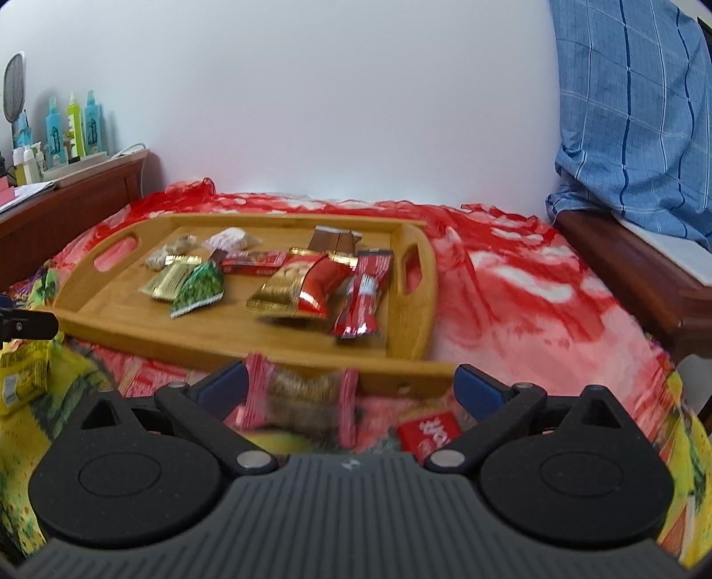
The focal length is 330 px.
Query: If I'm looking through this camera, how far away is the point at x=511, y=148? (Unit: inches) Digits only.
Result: 22
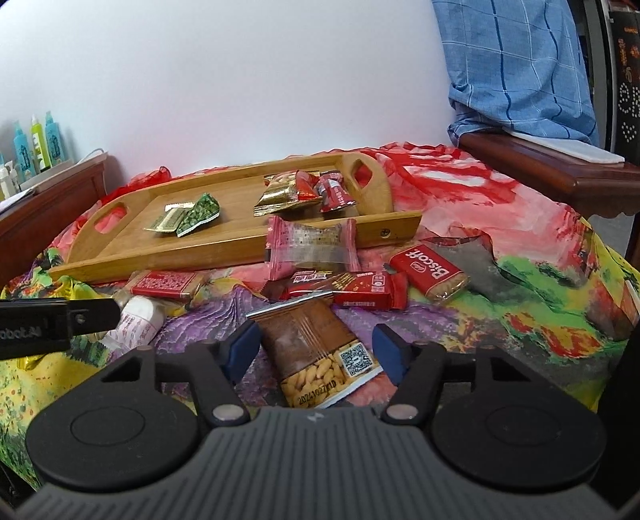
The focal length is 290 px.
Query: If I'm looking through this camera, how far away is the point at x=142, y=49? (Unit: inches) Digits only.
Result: 21
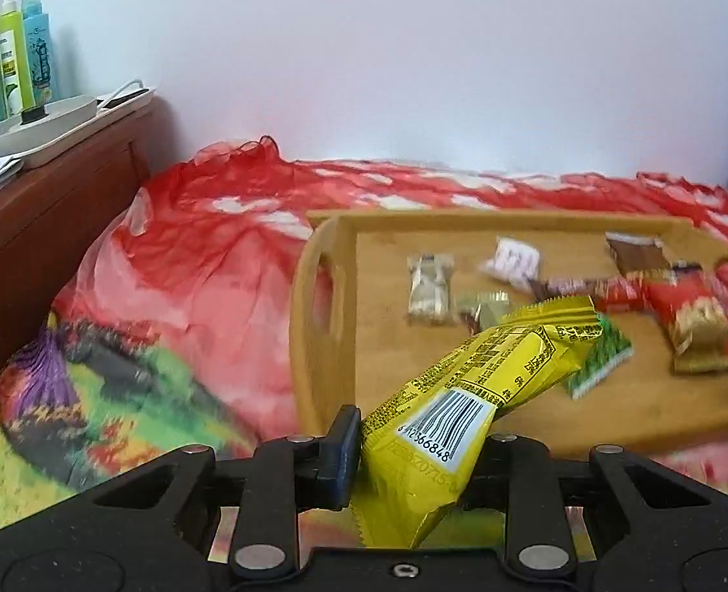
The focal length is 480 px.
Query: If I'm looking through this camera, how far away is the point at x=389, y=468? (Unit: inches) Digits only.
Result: 4
